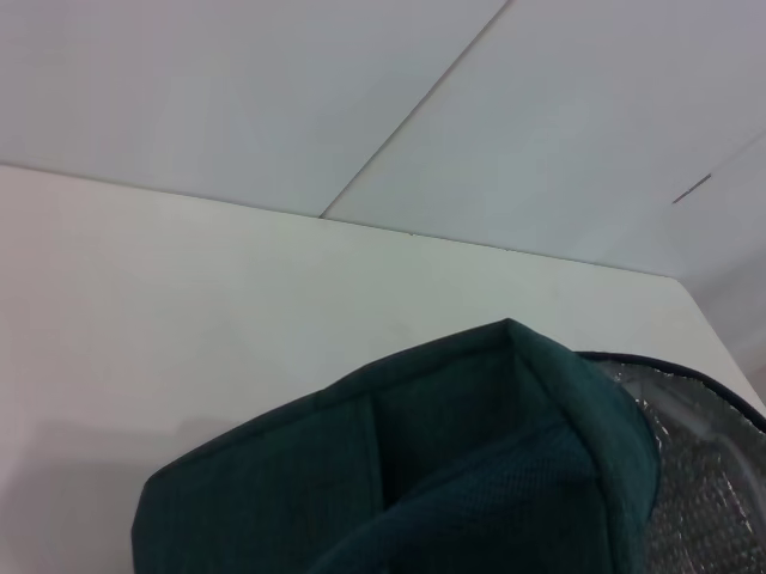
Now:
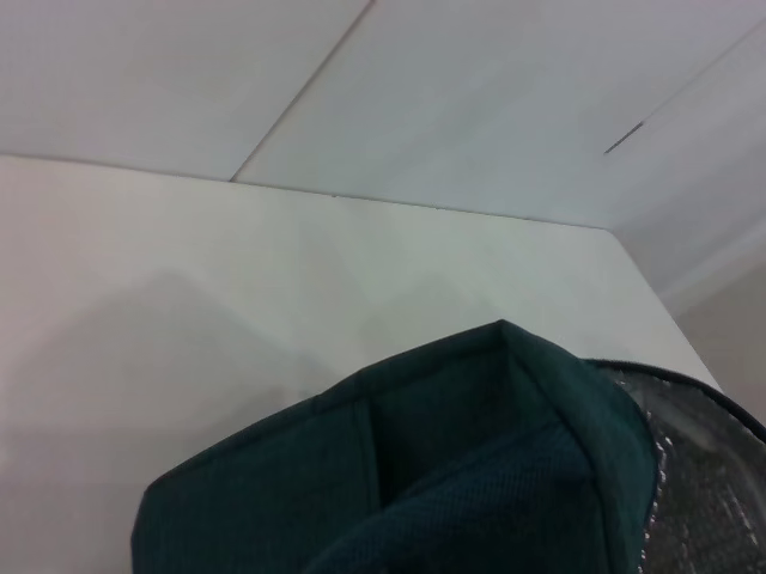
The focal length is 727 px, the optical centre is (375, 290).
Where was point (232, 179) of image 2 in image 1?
[321, 216]
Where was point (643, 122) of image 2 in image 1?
[712, 174]
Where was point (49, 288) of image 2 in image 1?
[168, 303]
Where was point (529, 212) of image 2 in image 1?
[597, 257]
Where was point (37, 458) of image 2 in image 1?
[156, 448]
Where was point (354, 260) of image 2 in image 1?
[429, 294]
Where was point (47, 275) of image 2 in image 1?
[166, 292]
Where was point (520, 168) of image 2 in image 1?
[589, 214]
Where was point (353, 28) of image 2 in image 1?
[440, 82]
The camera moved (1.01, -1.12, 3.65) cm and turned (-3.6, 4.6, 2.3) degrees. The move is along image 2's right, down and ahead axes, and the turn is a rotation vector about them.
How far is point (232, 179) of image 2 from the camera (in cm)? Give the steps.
Match in image 1: (321, 216)
Lens distortion: small
Without the rotation = (321, 216) rotated by (3.6, -4.6, -2.3) degrees = (257, 172)
Shift in x = 257 - 232 = 25 px
Pixels from centre = 257 - 375 = -118 px
Depth = (focal length * move right - pixels from centre * move ahead) / shift = (727 * 1.01 - (-118) * 3.65) / 25 = (734.27 - (-430.7)) / 25 = 1164.97 / 25 = 46.6 cm
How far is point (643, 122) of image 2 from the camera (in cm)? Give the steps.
Match in image 1: (712, 174)
Lens distortion: small
Without the rotation = (712, 174) rotated by (3.6, -4.6, -2.3) degrees = (641, 119)
Shift in y = 119 - 122 = -3 px, too small to triangulate
Estimated depth: about 66.8 cm
